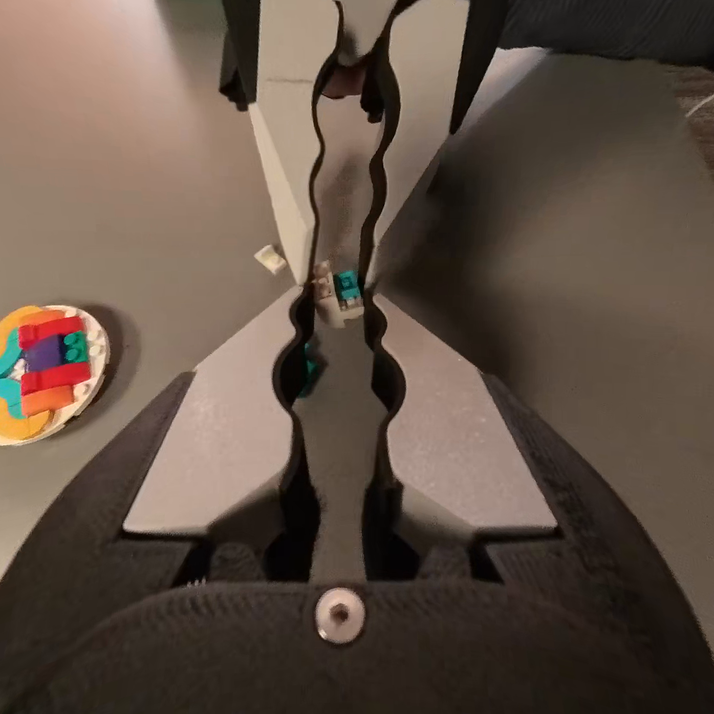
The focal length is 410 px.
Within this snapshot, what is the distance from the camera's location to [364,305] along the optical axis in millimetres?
145

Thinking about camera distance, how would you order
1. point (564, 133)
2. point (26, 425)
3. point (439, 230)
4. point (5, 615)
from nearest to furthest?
point (5, 615)
point (26, 425)
point (439, 230)
point (564, 133)

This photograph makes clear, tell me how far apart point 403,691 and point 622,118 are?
284 millimetres

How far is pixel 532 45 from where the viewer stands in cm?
23.8

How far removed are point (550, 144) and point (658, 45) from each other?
9.7 cm

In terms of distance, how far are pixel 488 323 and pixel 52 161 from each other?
0.28m

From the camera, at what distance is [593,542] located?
65mm

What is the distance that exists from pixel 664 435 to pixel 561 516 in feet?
0.39

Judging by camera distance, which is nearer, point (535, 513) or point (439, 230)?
point (535, 513)

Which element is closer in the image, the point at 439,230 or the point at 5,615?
the point at 5,615

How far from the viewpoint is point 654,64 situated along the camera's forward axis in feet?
0.79

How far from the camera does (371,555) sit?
0.15 m

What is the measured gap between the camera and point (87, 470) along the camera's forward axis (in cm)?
7.2

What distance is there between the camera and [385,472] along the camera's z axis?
81mm

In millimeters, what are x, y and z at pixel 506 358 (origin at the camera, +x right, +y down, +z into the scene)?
(62, -1, 173)

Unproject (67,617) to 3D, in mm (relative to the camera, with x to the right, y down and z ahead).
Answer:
(-37, 33, 54)

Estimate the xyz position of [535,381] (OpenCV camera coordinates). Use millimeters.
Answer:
(71, 8, 168)

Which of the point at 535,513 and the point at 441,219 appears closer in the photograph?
the point at 535,513

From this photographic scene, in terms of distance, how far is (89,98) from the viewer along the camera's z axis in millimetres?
269

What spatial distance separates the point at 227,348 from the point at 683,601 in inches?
3.75

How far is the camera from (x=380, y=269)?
19.5 centimetres

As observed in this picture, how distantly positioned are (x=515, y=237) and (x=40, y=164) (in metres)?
0.28

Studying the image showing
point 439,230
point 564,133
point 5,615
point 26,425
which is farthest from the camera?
point 564,133
